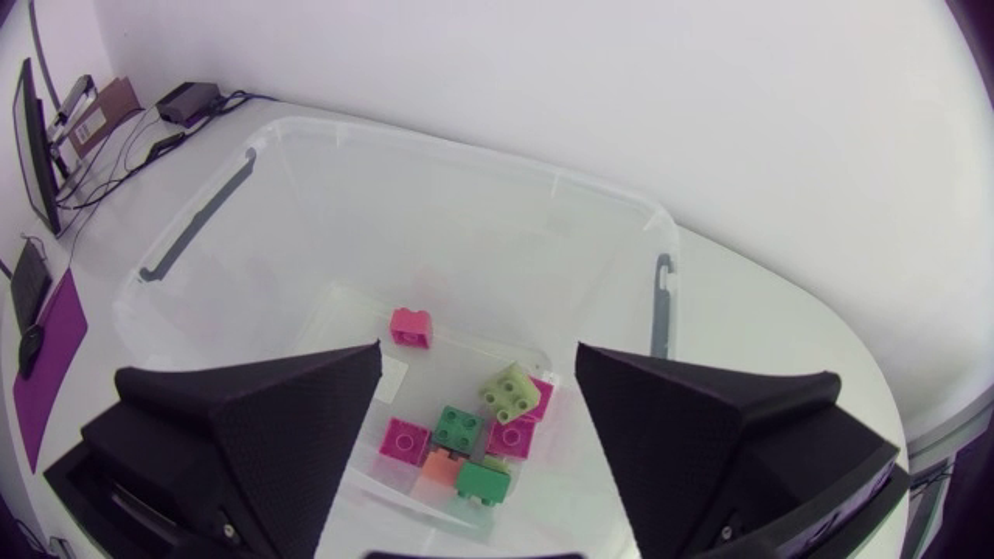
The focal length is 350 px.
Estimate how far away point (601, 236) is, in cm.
20.0
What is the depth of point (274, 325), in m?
0.27
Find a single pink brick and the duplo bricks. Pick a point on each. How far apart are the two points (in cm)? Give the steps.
Single pink brick: at (412, 325), depth ≈ 28.3 cm
Duplo bricks: at (468, 443), depth ≈ 23.3 cm
Difference across the image ≈ 9.3 cm
Depth difference = 28.3 − 23.3 = 5.0 cm
Straight-line distance = √(difference across the image² + depth difference²) = √(9.3² + 5.0²) = 10.6 cm
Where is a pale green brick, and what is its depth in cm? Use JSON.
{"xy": [513, 393], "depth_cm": 25.2}
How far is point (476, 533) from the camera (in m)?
0.21
